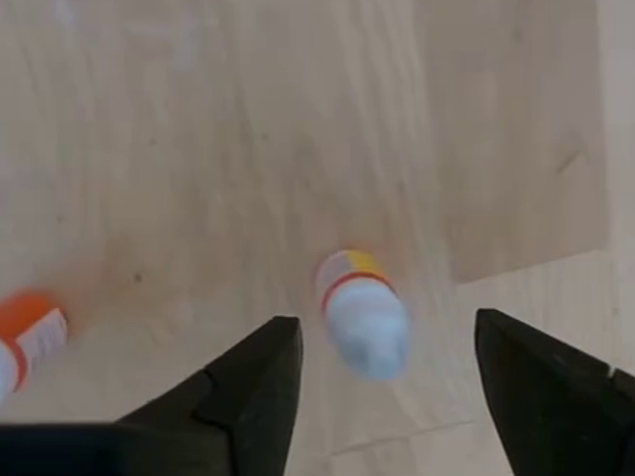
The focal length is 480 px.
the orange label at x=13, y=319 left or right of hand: Left.
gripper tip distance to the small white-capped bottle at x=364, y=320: 0.6 in.
